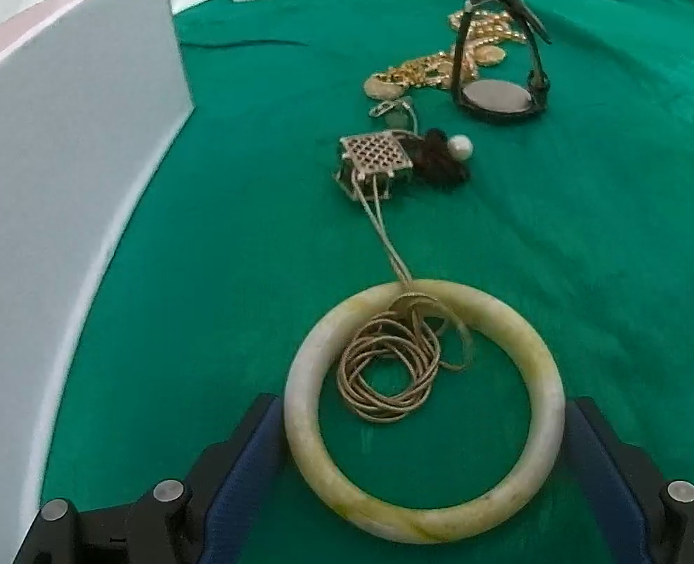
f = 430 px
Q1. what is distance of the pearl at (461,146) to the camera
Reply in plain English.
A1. The estimated depth of the pearl at (461,146) from the camera is 17.0 centimeters.

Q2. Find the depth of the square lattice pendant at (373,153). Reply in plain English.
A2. The estimated depth of the square lattice pendant at (373,153) from the camera is 16.9 centimeters.

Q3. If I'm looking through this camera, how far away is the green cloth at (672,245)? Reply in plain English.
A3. The green cloth at (672,245) has a depth from the camera of 13.8 centimeters.

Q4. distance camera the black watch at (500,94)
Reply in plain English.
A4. Measured from the camera, the black watch at (500,94) is 20.0 centimeters away.

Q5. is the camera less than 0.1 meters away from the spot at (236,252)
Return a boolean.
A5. false

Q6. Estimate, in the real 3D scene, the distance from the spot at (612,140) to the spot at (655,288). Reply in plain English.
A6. The distance of the spot at (612,140) from the spot at (655,288) is about 9.6 centimeters.

